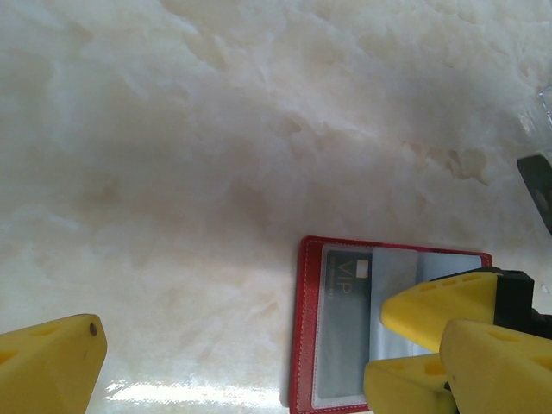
Find the distance between the surface at (149, 383) and the camera. No need to be exact.
Roughly 7 inches.
Which is nearest the camera out of the surface at (388, 179) and the surface at (398, 326)?
That would be the surface at (398, 326).
Which is the more faraway one, the surface at (220, 84) or the surface at (462, 119)?
The surface at (462, 119) lies farther out.
Is distance camera to the surface at (402, 62) smaller than 20 inches? Return a boolean.
True
what is distance of the surface at (210, 162) to the camera
No need to be exact.
The surface at (210, 162) sits about 7 inches away.
What is the direct line distance between the surface at (388, 179) and the surface at (220, 84)? No need to be exact.
Best guess: 5 inches.
Give an estimate of the distance between the surface at (398, 326) and the surface at (149, 383). No need to be exact.
It comes to 5 inches.
